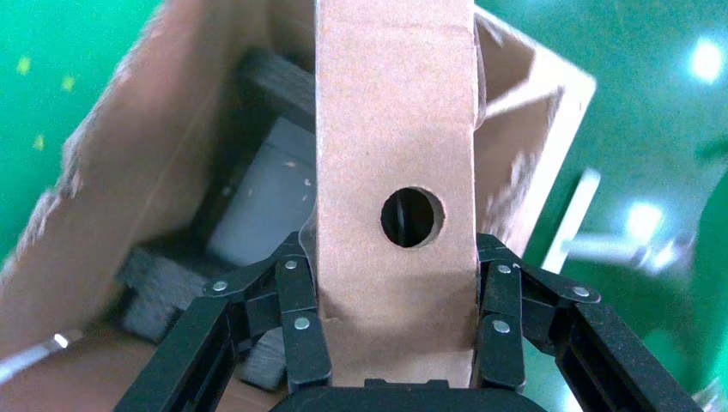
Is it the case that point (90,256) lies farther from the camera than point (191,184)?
No
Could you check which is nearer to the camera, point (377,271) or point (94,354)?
point (377,271)
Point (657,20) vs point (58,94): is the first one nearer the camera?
No
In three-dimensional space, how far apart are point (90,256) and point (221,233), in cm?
18.0
